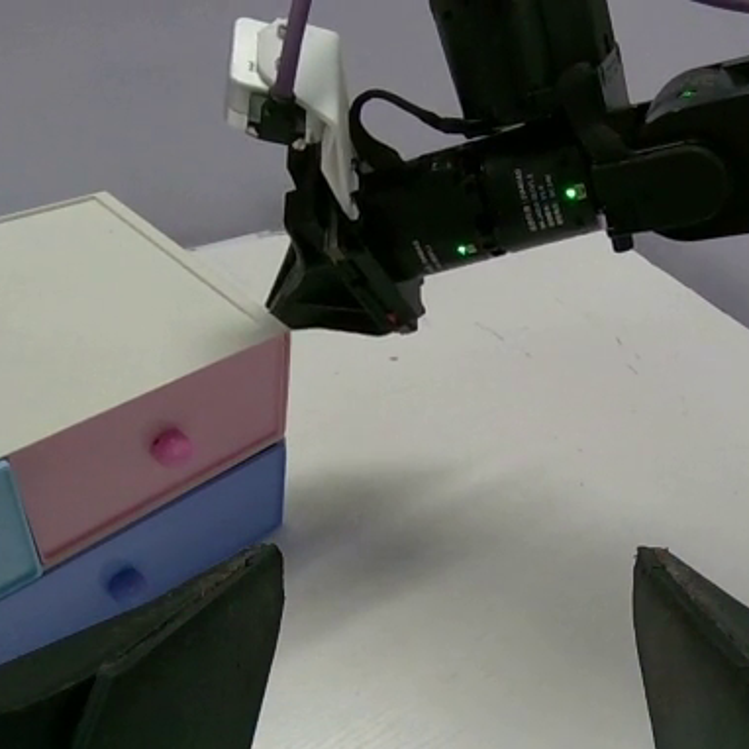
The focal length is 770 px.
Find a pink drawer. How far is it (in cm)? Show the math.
Location: (118, 465)
Edges: (26, 512), (285, 391)
Span in pixels = sqrt((285 - 26)^2 + (512 - 391)^2) = 286 px
Real span ≈ 14.6 cm
Distance = focal length * real span / span in pixels = 770 * 14.6 / 286 = 39.3 cm
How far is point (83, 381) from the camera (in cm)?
35.3
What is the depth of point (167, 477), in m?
0.395
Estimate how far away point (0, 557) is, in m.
0.332
